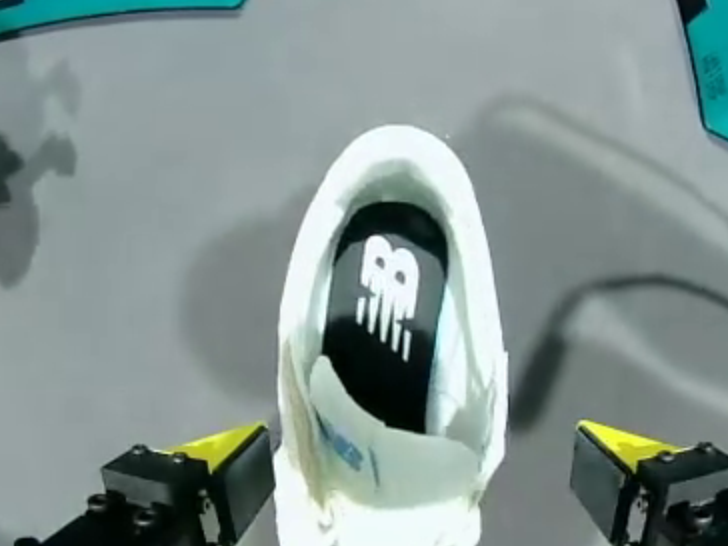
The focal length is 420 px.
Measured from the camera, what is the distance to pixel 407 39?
27.1 centimetres

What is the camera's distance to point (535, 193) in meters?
0.255

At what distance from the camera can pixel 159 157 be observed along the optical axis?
26.1cm

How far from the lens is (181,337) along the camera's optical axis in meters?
0.246

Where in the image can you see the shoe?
[385,399]

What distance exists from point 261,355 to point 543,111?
9.71 inches

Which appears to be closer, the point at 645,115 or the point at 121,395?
the point at 121,395

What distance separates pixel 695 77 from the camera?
267mm

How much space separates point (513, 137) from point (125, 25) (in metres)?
0.334

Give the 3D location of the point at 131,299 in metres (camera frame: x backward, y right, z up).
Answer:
(-0.249, -0.154, -0.016)

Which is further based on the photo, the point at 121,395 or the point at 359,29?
the point at 359,29

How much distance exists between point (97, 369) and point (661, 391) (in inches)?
15.37

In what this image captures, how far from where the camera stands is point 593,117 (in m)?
0.262

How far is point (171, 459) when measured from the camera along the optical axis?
77 millimetres

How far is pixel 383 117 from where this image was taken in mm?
262

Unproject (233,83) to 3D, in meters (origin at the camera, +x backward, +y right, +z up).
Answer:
(-0.267, -0.095, 0.132)

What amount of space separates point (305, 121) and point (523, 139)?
0.145 m

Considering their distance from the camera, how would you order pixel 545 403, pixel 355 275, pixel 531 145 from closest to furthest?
pixel 355 275, pixel 545 403, pixel 531 145
